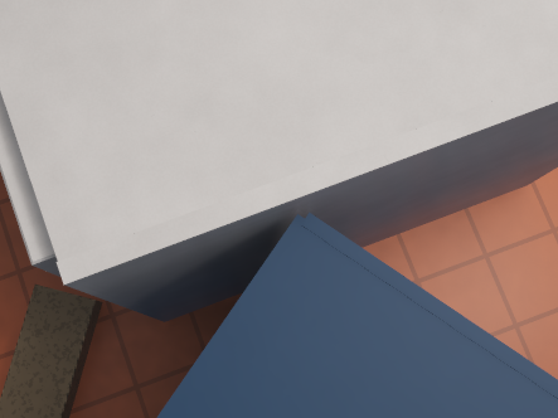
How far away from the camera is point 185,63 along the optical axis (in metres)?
0.30

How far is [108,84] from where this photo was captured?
296 mm

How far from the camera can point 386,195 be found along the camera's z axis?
0.38 m

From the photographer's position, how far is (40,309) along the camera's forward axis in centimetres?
58.8

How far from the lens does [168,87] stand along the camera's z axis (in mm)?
296

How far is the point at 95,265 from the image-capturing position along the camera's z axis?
283 mm

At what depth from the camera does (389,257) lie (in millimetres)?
636

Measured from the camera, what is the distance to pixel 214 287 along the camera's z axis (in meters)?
0.50

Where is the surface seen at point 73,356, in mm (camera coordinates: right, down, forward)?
(-154, 111, 583)

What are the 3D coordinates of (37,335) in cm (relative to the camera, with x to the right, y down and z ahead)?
(-18.2, 9.5, 58.5)

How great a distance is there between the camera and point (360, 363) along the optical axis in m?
0.30

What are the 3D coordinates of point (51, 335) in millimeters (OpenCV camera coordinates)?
(-172, 95, 585)
